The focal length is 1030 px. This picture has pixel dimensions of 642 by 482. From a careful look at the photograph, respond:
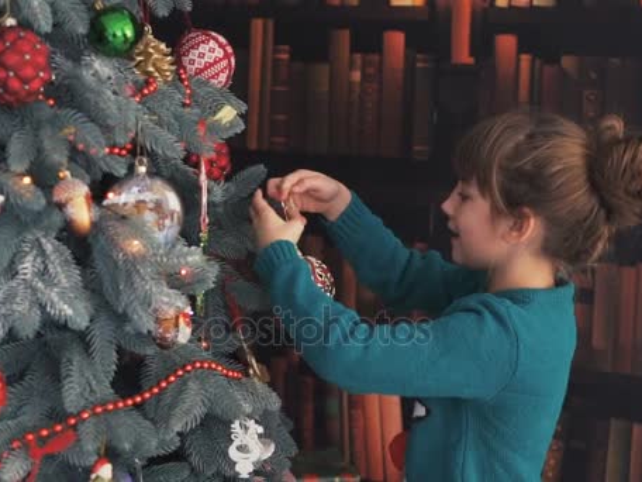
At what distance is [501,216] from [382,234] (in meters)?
0.28

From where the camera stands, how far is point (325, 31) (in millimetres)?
2445

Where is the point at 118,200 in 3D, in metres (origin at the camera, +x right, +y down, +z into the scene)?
(-0.25, -0.05, 1.28)

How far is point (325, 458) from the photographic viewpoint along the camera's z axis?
2.39m

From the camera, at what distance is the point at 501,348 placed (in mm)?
1374

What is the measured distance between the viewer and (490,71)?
2.26 metres

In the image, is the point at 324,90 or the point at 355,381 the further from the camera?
the point at 324,90

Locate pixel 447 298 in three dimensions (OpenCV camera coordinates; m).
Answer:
(0.21, 0.09, 1.71)

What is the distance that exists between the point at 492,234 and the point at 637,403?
37.8 inches

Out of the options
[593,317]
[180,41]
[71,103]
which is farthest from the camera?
[593,317]

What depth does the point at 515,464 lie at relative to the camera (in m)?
1.46

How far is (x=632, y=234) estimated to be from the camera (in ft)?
7.22

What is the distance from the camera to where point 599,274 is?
7.28ft

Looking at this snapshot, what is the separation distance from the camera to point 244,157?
2469 millimetres

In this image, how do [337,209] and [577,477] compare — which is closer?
[337,209]

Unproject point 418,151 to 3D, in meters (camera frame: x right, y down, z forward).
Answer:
(0.22, -0.20, 2.35)

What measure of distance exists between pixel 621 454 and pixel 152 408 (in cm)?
127

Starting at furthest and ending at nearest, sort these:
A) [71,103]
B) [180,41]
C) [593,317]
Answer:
[593,317], [180,41], [71,103]

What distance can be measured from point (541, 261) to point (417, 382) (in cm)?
28

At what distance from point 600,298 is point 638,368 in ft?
0.56

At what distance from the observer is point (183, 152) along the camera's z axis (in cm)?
135

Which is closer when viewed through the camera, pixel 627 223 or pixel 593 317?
pixel 627 223

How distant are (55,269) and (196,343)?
0.99 ft
